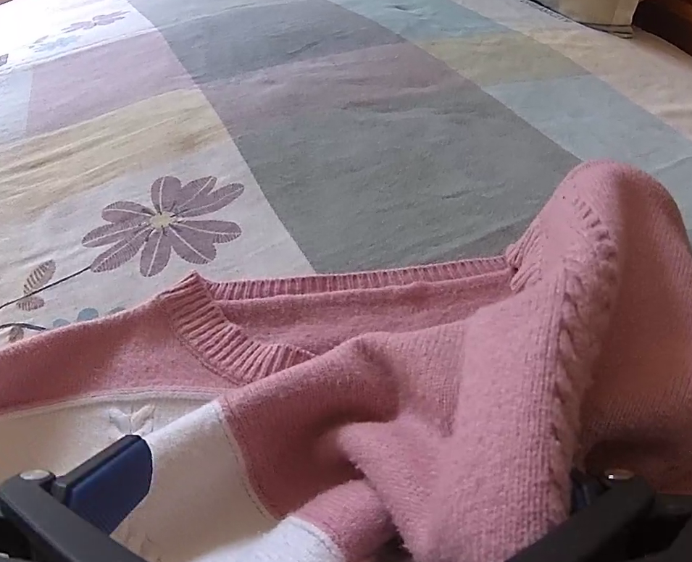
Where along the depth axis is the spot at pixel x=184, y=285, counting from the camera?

27.7 cm

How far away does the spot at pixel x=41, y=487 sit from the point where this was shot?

8.5 cm

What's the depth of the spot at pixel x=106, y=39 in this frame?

63.0 cm

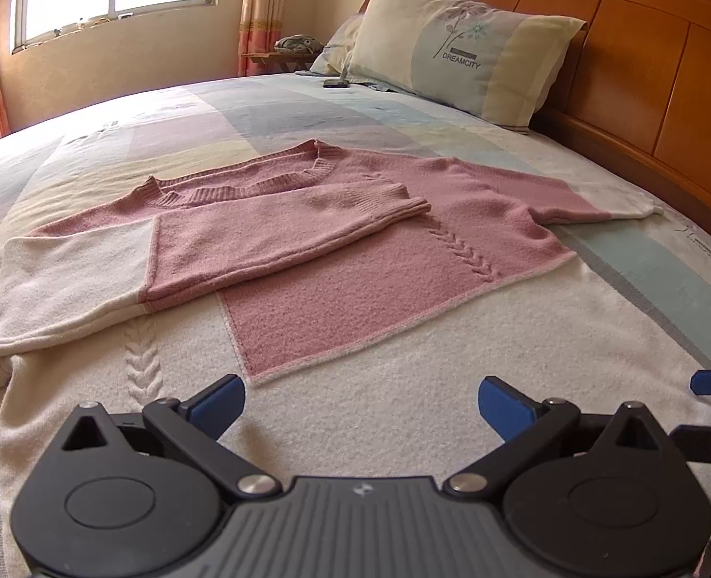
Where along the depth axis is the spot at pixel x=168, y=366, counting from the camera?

16.4 cm

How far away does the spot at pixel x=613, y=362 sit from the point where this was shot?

18.9 cm

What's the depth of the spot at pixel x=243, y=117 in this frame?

56.1 cm

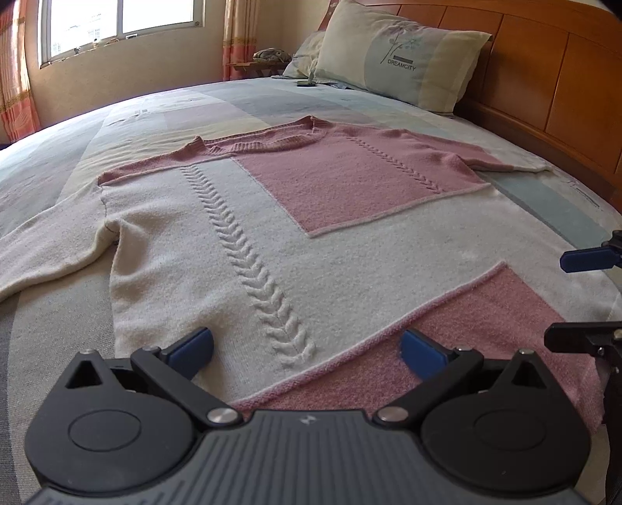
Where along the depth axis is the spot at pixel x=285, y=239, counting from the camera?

22.0 cm

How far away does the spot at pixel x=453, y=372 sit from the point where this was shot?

7.3 cm

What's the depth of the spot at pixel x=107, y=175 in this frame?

28.1 cm

